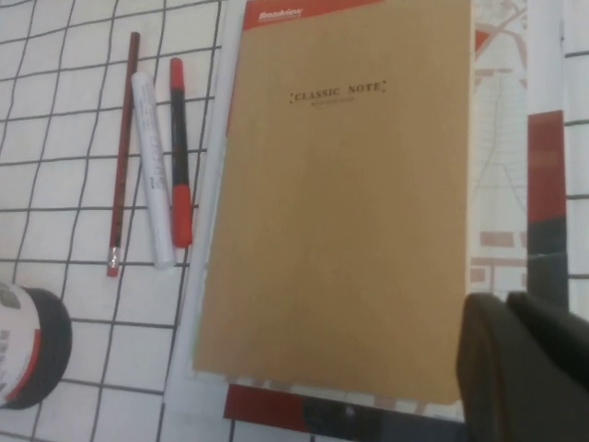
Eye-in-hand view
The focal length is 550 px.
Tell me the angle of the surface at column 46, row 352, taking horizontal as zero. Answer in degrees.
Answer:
Around 83 deg.
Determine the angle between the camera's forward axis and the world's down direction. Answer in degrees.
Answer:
Around 29 deg.
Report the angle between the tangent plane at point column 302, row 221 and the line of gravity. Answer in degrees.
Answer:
Around 89 deg.
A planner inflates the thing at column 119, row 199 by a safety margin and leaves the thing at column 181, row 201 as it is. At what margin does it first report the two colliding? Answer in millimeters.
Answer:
Around 34 mm.
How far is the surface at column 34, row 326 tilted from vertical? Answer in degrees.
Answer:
Around 2 deg.
